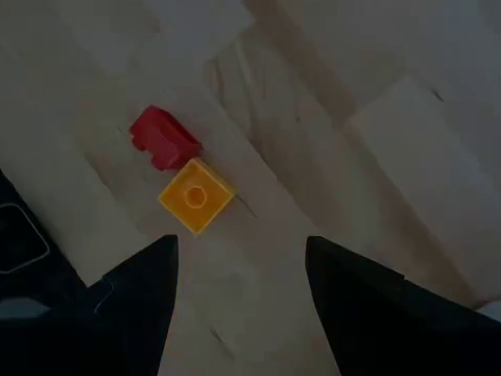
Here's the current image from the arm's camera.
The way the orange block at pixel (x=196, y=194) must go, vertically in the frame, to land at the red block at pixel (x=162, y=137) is up.
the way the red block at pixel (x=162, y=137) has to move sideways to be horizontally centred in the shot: right.
